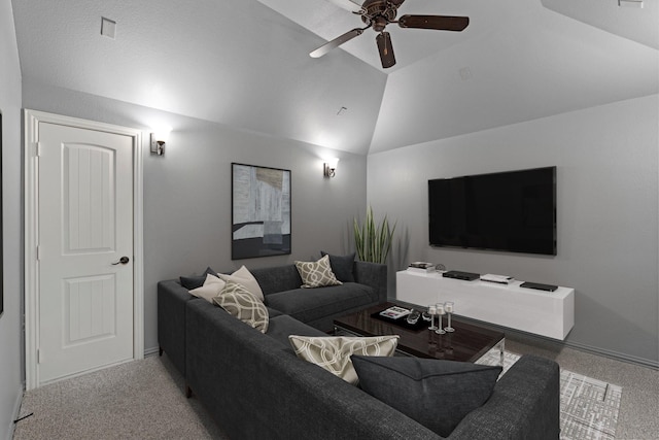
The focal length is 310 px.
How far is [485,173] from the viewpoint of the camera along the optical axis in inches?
152

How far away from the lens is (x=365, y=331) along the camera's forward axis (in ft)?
8.21

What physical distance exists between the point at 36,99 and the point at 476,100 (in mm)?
4153

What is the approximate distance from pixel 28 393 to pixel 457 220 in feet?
14.8

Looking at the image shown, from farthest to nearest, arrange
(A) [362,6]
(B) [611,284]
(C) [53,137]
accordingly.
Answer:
(B) [611,284] → (C) [53,137] → (A) [362,6]

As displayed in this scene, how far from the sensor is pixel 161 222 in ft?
10.2

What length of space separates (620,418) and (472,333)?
0.98 metres

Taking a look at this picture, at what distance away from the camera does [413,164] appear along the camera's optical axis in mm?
4613

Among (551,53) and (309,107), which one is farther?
(309,107)

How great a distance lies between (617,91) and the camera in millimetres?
2865

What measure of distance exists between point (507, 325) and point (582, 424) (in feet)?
3.92

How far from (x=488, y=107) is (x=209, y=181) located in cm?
326

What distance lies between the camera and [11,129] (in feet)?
6.61

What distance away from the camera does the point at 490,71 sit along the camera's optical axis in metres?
3.16

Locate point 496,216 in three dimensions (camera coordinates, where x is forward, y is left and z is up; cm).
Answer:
(372, -200, 4)

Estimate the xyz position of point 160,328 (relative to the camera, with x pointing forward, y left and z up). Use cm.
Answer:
(295, 161, -102)

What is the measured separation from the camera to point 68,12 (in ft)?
7.21

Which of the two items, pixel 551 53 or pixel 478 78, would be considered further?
pixel 478 78

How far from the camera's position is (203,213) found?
11.2ft

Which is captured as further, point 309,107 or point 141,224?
point 309,107

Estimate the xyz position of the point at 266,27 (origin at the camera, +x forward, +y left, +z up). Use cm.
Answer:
(278, 56, 172)

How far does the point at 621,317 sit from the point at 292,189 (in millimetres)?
3756

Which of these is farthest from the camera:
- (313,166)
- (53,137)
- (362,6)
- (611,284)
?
(313,166)
